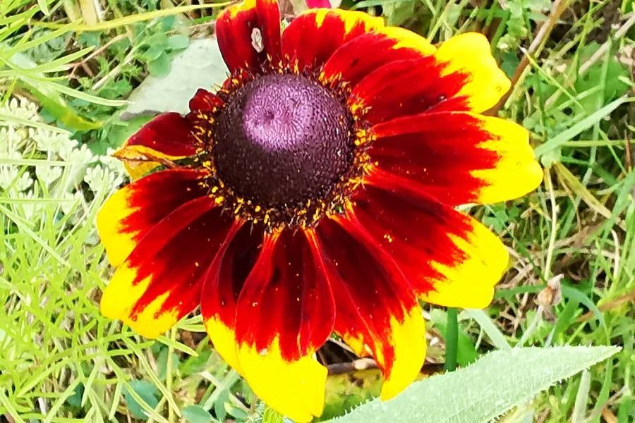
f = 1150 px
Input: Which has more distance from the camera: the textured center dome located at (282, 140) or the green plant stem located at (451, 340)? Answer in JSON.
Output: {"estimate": "green plant stem"}
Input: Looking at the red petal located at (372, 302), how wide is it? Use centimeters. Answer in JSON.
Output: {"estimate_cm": 1.2}
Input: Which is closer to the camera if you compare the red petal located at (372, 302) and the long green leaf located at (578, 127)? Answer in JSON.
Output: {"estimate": "red petal"}
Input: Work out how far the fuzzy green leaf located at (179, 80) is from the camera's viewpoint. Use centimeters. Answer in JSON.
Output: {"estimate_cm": 21.2}
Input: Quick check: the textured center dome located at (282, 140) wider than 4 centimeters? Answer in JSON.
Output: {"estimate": false}
